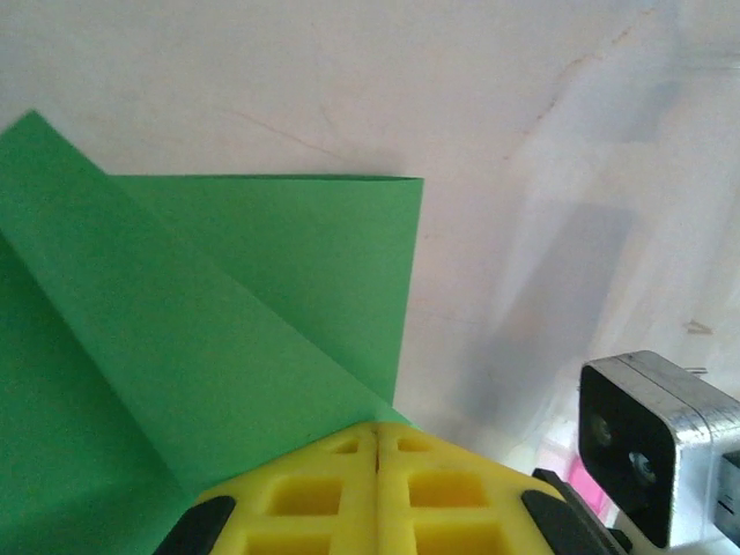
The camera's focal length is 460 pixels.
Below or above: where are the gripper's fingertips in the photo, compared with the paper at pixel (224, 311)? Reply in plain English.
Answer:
In the photo, the gripper's fingertips are below the paper at pixel (224, 311).
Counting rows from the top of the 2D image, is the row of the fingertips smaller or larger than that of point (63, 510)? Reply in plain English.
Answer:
The row number is smaller for the fingertips.
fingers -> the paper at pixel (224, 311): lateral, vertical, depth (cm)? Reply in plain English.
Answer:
2.3 cm to the left, 3.8 cm up and 1.0 cm back to reach the paper at pixel (224, 311).
